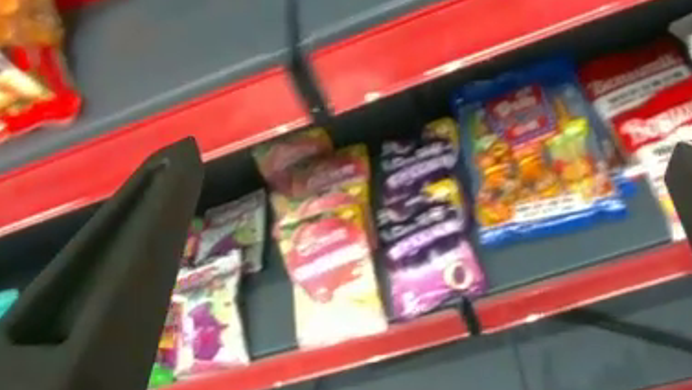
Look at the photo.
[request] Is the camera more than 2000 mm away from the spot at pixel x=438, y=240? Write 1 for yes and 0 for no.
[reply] 0
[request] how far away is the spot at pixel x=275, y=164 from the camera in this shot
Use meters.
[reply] about 0.894 m
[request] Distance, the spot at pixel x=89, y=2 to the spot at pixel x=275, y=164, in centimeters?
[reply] about 40.0 cm
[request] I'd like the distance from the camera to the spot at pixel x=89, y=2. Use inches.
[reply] about 20.8 in
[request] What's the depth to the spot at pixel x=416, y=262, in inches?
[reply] about 28.1 in
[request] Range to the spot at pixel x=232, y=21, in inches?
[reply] about 16.4 in
